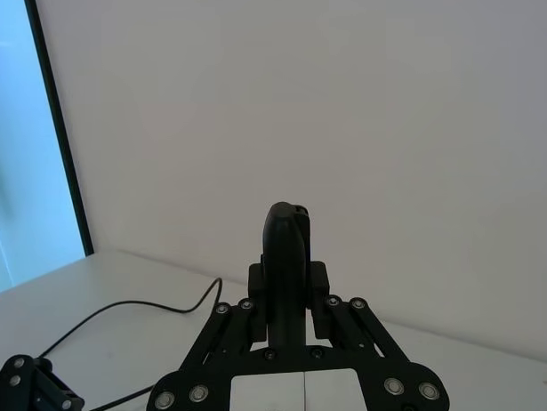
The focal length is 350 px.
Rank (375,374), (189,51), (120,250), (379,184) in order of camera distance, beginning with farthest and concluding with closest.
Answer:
(120,250)
(189,51)
(379,184)
(375,374)

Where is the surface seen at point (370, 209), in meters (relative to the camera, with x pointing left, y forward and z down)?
(-0.129, 0.465, 0.005)

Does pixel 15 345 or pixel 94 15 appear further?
pixel 94 15

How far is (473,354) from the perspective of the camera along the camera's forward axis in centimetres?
41.6

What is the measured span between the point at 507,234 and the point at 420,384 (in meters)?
0.36

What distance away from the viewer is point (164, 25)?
56.3 centimetres

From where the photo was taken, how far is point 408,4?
1.232 ft

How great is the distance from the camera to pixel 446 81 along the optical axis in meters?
0.38

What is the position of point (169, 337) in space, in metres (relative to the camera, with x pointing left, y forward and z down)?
(0.142, 0.478, 0.181)

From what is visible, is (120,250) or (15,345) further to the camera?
(120,250)

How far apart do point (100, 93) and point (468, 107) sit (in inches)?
26.13

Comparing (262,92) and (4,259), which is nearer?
(262,92)

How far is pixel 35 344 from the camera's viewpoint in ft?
1.63

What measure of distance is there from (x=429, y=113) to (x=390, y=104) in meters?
0.05

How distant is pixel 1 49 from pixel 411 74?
100.4 cm

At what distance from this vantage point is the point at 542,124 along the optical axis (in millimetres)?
341

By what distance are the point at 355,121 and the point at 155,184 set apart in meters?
0.43

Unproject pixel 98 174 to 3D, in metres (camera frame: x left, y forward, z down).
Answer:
(0.404, 0.801, -0.071)

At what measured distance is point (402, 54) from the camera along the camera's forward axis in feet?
1.29

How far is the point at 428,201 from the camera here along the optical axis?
42.2 cm

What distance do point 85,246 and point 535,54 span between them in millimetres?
965

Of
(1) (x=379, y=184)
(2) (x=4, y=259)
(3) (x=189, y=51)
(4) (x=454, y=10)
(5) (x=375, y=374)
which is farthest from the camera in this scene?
(2) (x=4, y=259)

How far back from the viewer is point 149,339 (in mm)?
480
